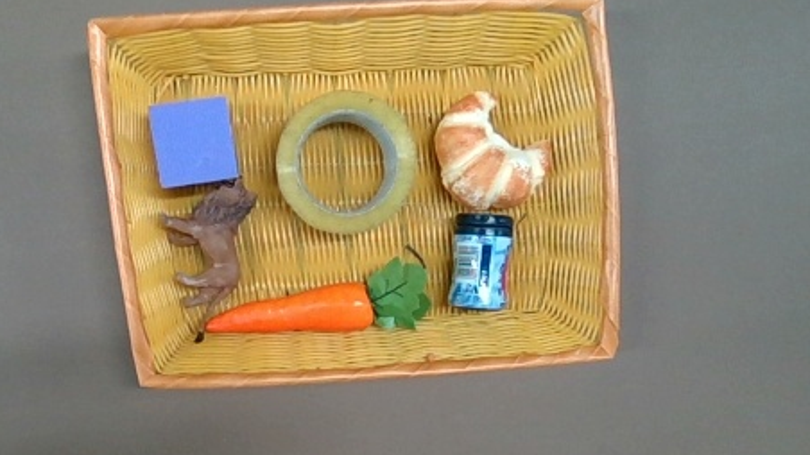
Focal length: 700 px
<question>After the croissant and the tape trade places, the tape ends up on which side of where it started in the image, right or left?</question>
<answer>Right.</answer>
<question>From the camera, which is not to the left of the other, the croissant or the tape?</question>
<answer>The croissant.</answer>
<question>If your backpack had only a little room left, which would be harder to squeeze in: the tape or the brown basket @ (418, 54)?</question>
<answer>The brown basket.</answer>
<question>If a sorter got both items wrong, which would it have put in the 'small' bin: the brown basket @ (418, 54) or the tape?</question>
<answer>The brown basket.</answer>
